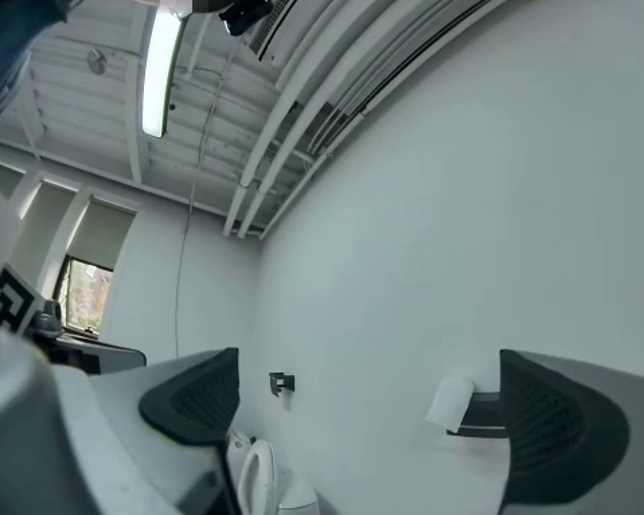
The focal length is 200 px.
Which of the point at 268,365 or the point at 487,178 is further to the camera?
the point at 268,365

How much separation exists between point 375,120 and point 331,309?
3.804ft

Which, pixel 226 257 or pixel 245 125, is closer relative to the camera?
pixel 245 125

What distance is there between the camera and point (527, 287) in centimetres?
31.1

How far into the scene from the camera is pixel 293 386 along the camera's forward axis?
1.10 metres

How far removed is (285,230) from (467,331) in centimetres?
178.1

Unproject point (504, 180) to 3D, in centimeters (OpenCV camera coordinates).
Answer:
(49.2, -21.6, 39.9)

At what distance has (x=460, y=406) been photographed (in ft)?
0.94

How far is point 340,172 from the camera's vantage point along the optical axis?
1290 millimetres

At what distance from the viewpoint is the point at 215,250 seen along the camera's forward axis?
2.34 meters

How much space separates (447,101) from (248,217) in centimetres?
201.5

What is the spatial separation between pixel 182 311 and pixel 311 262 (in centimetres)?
155.6

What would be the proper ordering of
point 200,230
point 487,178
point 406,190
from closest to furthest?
point 487,178, point 406,190, point 200,230

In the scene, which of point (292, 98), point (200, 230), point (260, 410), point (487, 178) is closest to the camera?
point (487, 178)

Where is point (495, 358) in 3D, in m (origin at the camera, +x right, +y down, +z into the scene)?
(0.388, 0.238, 0.333)

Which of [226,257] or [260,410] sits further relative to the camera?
[226,257]

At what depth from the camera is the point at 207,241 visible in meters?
2.33

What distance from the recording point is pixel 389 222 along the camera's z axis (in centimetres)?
77.2

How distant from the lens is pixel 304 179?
1611 mm

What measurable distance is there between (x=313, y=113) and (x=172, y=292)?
207.2 centimetres

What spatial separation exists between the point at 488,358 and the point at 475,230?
33.8cm

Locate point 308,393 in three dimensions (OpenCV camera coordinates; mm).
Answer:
(-90, 705, 954)

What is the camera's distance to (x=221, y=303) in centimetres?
213.1
